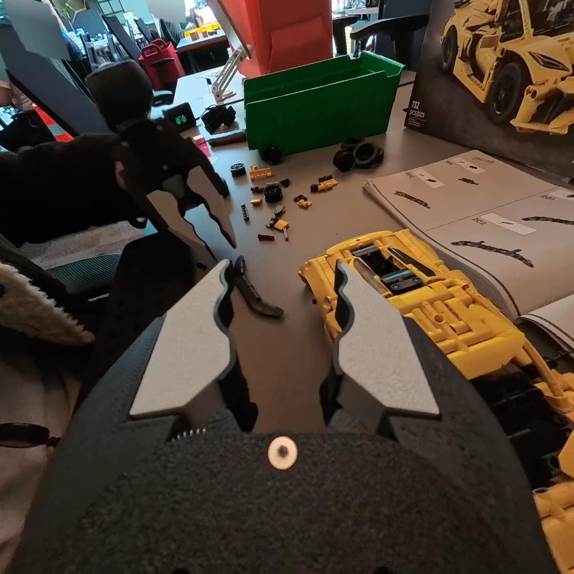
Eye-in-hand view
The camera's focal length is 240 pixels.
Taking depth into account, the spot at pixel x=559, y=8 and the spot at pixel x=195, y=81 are 1.45 m apart.
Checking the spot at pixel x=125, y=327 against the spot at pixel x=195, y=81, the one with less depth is the spot at pixel x=125, y=327.
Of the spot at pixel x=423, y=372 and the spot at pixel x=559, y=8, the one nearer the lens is the spot at pixel x=423, y=372.
